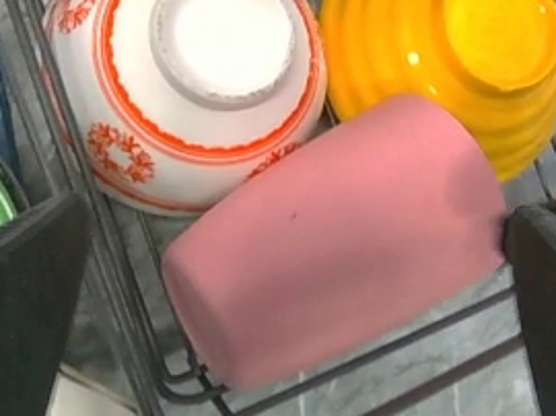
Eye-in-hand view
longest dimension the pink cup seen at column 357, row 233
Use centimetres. ~11.6 centimetres
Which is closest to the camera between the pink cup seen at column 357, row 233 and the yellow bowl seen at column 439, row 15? the pink cup
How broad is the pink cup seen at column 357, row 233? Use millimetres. ~65 millimetres
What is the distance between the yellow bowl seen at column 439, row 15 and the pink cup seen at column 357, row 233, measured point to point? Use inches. ~4.4 inches
